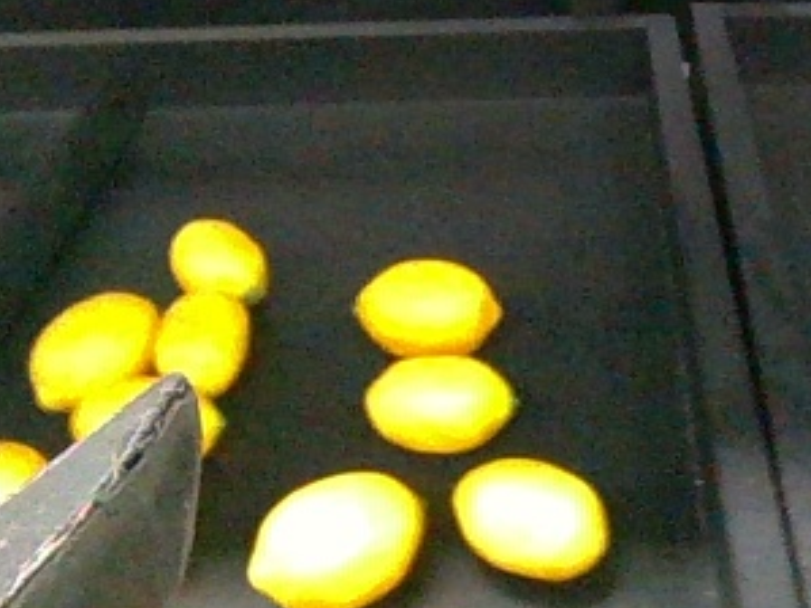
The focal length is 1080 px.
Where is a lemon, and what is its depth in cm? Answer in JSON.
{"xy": [340, 538], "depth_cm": 52.5}
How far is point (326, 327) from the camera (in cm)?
72.9
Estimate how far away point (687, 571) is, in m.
0.564
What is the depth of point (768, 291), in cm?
62.2
